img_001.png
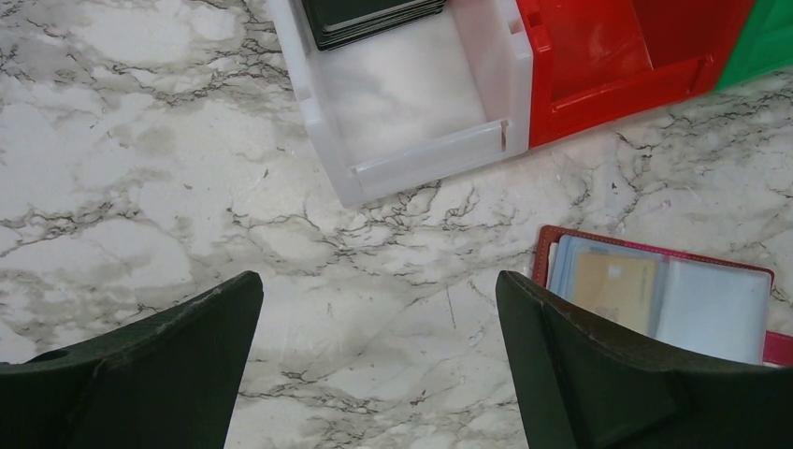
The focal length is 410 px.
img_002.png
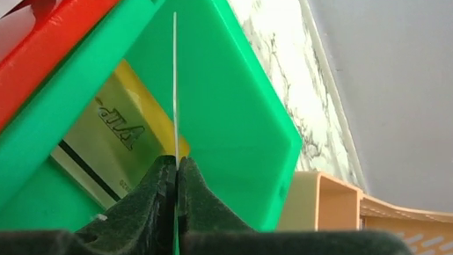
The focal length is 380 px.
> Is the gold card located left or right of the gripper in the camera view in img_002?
left
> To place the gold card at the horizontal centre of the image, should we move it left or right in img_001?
left
